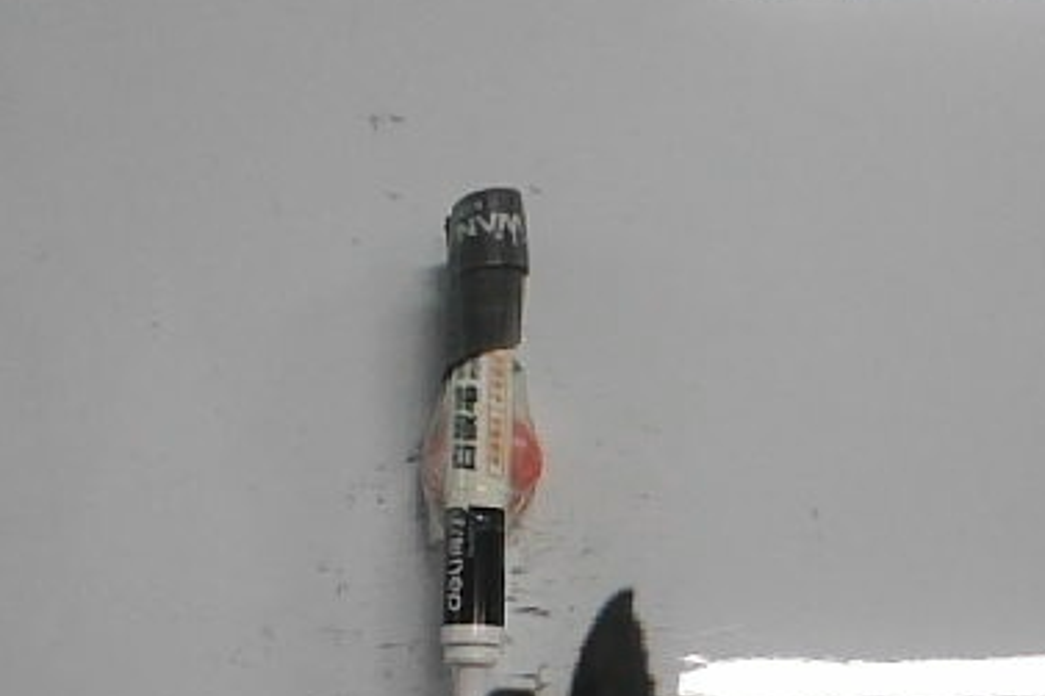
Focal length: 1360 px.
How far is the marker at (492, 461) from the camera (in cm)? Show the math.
True size ≈ 2.9 cm
Endpoints: (422, 461), (539, 461)
Apparent size = 539 - 422 = 117 px
Distance = focal length * true size / apparent size = 1360 * 2.9 / 117 = 33.7 cm
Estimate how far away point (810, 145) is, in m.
0.36
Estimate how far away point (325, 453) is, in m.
0.35
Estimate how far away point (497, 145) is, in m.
0.36
